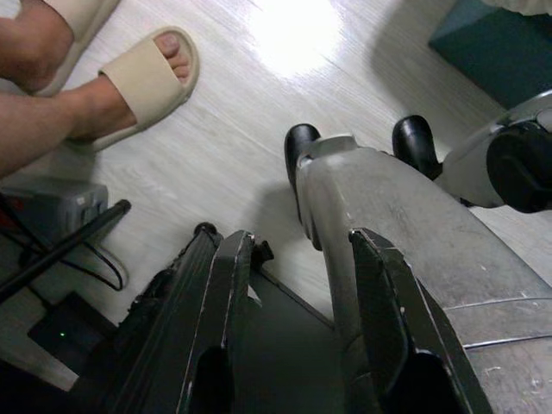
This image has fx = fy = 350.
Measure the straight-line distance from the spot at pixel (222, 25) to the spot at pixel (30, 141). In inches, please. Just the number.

13.3

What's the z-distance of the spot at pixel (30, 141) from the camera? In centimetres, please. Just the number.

40.8

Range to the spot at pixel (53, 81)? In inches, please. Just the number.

22.3

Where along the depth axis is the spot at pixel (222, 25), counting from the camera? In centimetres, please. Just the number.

57.3

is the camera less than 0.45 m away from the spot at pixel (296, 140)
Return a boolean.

False

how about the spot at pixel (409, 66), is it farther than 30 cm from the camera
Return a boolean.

True

